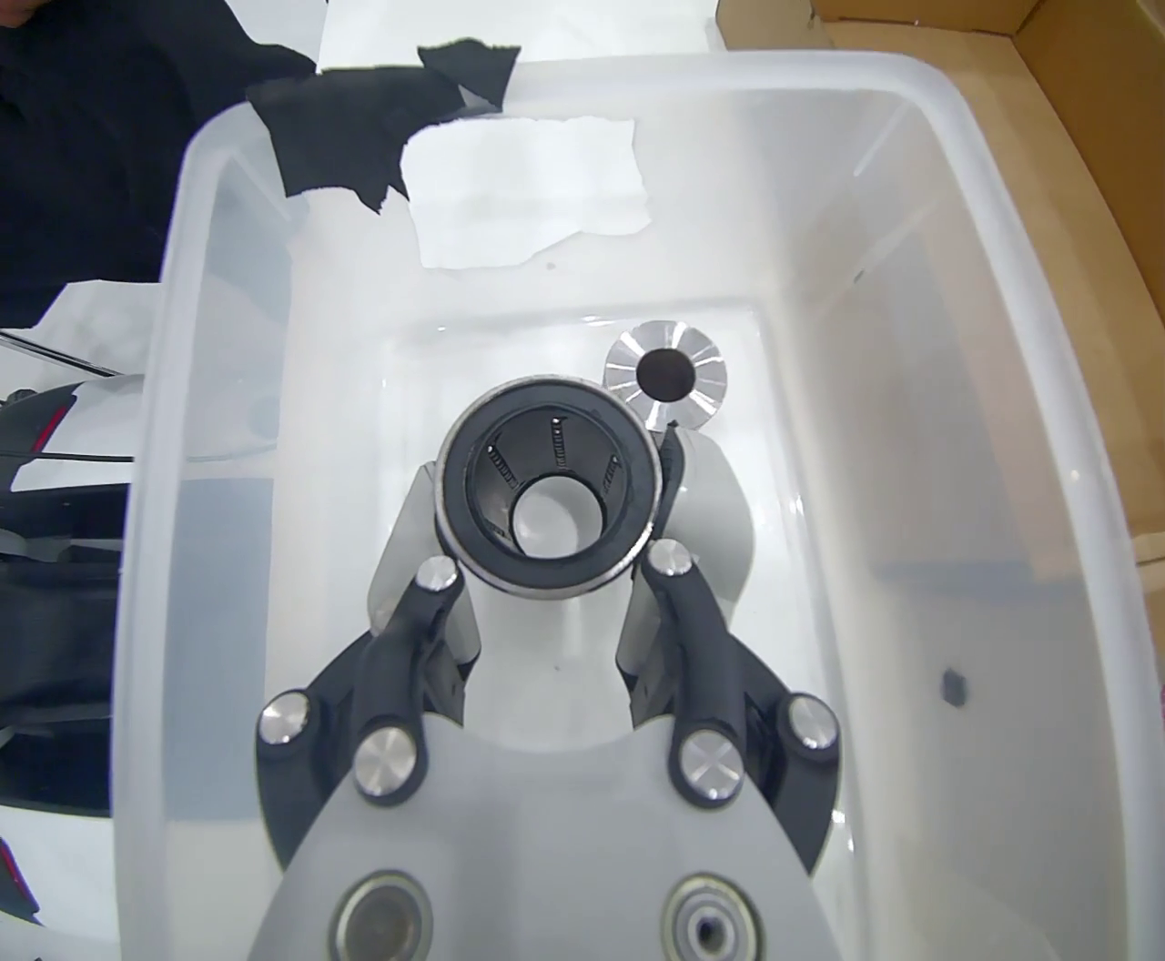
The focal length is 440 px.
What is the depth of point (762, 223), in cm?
15.0
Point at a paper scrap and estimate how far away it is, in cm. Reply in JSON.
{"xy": [522, 190], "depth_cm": 13.0}
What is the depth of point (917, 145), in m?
0.10
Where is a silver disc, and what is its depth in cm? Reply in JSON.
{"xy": [666, 374], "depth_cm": 13.6}
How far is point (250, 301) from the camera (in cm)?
11.6
